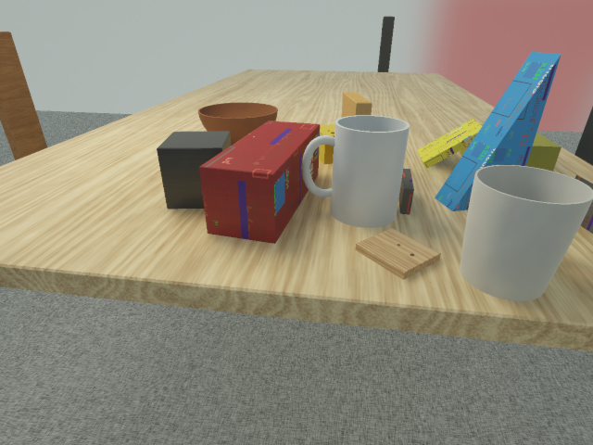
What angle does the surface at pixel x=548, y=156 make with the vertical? roughly 0°
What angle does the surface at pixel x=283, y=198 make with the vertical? roughly 0°
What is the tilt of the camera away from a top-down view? roughly 62°
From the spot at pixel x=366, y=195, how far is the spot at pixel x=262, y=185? roughly 5 inches
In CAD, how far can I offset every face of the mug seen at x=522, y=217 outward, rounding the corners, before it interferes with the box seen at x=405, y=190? roughly 4 inches
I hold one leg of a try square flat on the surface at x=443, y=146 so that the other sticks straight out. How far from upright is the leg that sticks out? roughly 35°
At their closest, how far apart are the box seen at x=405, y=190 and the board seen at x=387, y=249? roughly 2 inches
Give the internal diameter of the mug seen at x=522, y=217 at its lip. roughly 3 inches
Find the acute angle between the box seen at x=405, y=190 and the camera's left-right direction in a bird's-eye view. roughly 78°
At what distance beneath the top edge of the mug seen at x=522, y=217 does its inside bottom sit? roughly 4 inches
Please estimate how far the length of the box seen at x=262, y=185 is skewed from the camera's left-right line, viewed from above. roughly 75°
